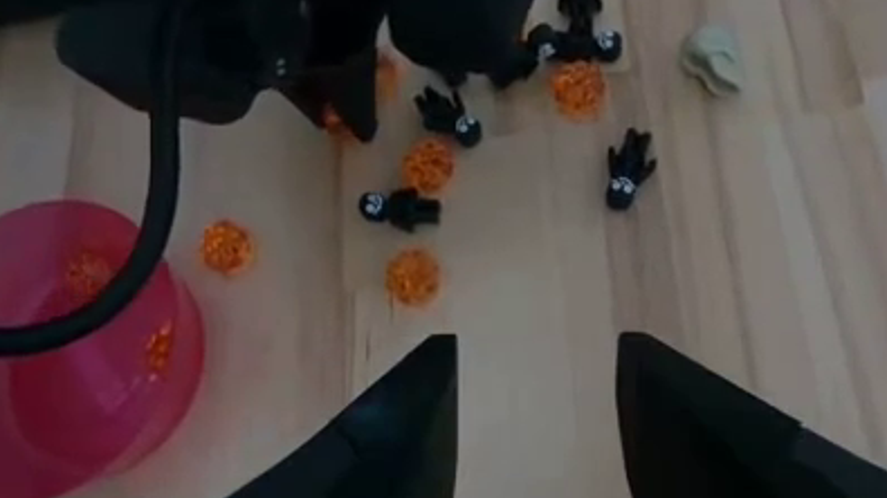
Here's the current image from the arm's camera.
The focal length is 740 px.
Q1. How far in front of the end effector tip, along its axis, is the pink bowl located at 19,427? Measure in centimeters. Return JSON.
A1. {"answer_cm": 17}

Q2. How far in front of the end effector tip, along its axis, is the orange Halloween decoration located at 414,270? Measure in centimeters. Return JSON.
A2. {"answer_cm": 19}

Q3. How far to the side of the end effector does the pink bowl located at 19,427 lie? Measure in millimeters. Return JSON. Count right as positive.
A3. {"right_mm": -202}

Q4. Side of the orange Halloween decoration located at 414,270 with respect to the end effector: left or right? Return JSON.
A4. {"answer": "left"}

